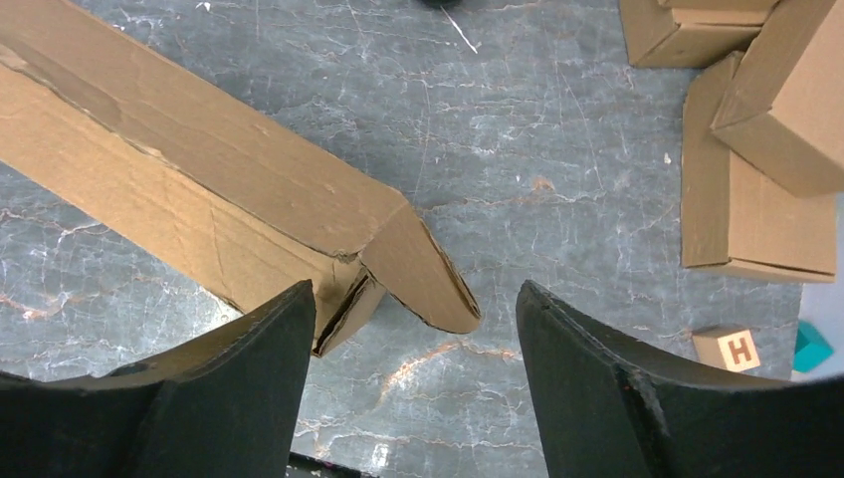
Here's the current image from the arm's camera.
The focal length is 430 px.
With a tolerance of 3 centimetres, is the gripper pointed at the cardboard at (253, 211)? Return a boolean. Answer: false
What lateral correction lines the TCP up with the box at (757, 233)? Don't use digits. Answer: right twenty-seven centimetres
Depth of the box at (757, 233) from the viewer? Don't use digits. Answer: thirty-four centimetres
At what distance from the camera does the cardboard at (253, 211) appear? Don't use digits. Answer: fourteen centimetres
